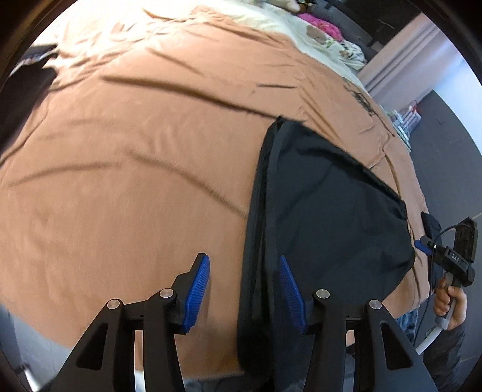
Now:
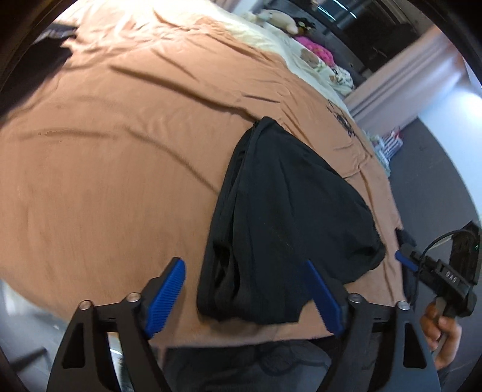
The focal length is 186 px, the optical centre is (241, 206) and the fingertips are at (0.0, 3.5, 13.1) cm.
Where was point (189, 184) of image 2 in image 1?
[212, 211]
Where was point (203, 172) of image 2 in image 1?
[226, 192]
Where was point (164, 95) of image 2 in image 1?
[168, 100]
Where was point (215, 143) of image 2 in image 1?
[235, 149]
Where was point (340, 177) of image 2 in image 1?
[367, 169]
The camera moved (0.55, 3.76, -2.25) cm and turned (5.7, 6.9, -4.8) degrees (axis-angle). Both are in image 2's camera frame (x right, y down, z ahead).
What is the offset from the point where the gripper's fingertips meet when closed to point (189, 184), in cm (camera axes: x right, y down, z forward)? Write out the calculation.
Match in image 1: (212, 211)
Lens distortion: small
Corrected for the turn = (212, 211) rotated by (-5.7, -6.9, 4.8) degrees = (187, 227)
Disparity in y = 227 - 184 = 43 px
Pixels from centre = 227 - 206 = 21 px
Depth = (focal length × move down - pixels from centre × move ahead) / disparity = (186 × 3.76 - 21 × (-2.25)) / 43 = (699.36 - (-47.25)) / 43 = 746.61 / 43 = 17.4 cm
Right of the camera = (x - centre x) × depth / focal length = (189 - 241) × 17.4 / 186 = -4.9 cm
Down from the camera = (y - centre y) × depth / focal length = (184 - 206) × 17.4 / 186 = -2.1 cm
From the fingertips = (right, down, depth) - fingertips = (-4.9, -2.1, 17.4) - (0.0, 3.5, 13.1) = (-4.9, -5.6, 4.3) cm
Would closing now pinch that exact spot? no
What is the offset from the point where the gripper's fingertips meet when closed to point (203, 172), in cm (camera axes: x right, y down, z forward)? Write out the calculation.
Match in image 1: (226, 192)
Lens distortion: small
Corrected for the turn = (226, 192) rotated by (-5.7, -6.9, 4.8) degrees = (204, 208)
Disparity in y = 208 - 172 = 36 px
Pixels from centre = 208 - 206 = 2 px
Depth = (focal length × move down - pixels from centre × move ahead) / disparity = (186 × 3.76 - 2 × (-2.25)) / 36 = (699.36 - (-4.5)) / 36 = 703.86 / 36 = 19.6 cm
Right of the camera = (x - centre x) × depth / focal length = (203 - 241) × 19.6 / 186 = -4.0 cm
Down from the camera = (y - centre y) × depth / focal length = (172 - 206) × 19.6 / 186 = -3.6 cm
From the fingertips = (right, down, depth) - fingertips = (-4.0, -3.6, 19.6) - (0.0, 3.5, 13.1) = (-4.0, -7.1, 6.5) cm
Would closing now pinch that exact spot? no
